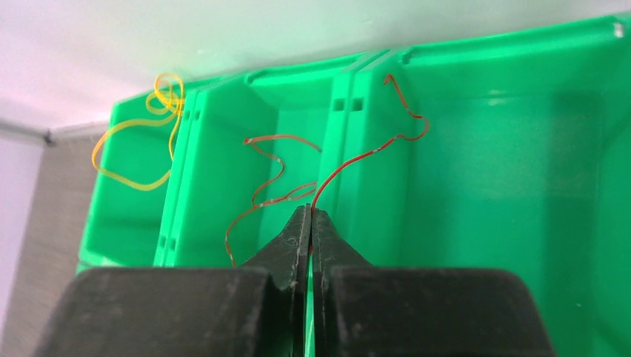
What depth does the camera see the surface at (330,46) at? approximately 9.2 in
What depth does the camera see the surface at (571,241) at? approximately 6.5 in
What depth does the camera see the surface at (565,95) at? approximately 6.9 in
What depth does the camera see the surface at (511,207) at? approximately 7.2 in
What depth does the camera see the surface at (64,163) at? approximately 20.4 in
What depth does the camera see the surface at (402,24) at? approximately 7.8 in
